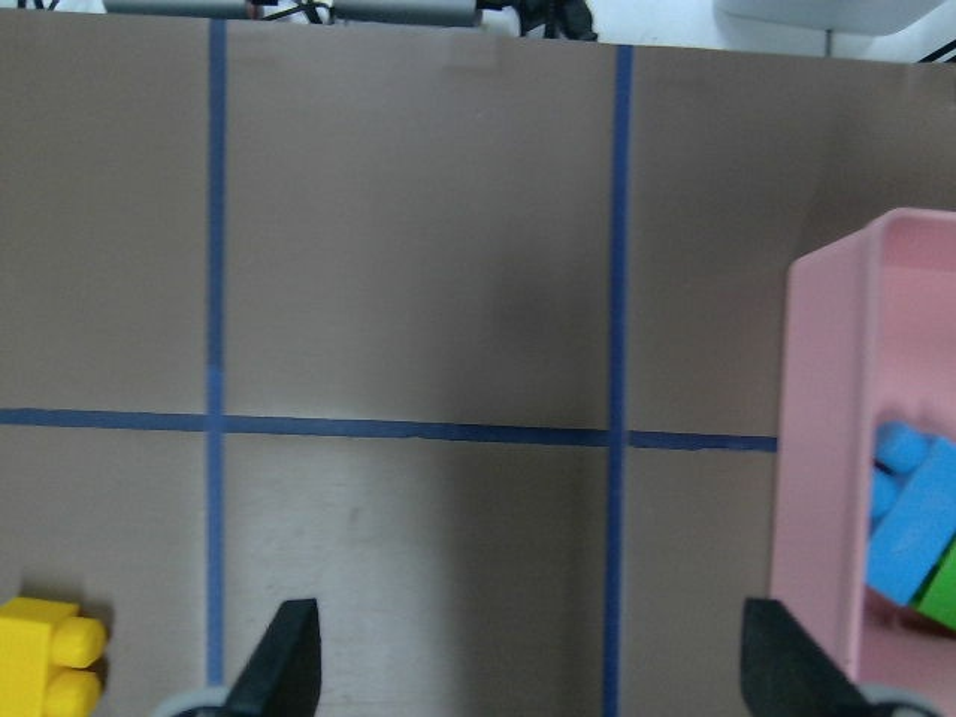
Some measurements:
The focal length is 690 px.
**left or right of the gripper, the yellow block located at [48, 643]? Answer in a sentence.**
The side of the gripper that the yellow block located at [48, 643] is on is the left.

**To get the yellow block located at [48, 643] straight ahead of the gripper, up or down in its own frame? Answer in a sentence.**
In gripper coordinates, pointing straight at the yellow block located at [48, 643] requires the gripper to move down.

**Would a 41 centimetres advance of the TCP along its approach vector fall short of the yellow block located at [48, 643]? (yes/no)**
No.

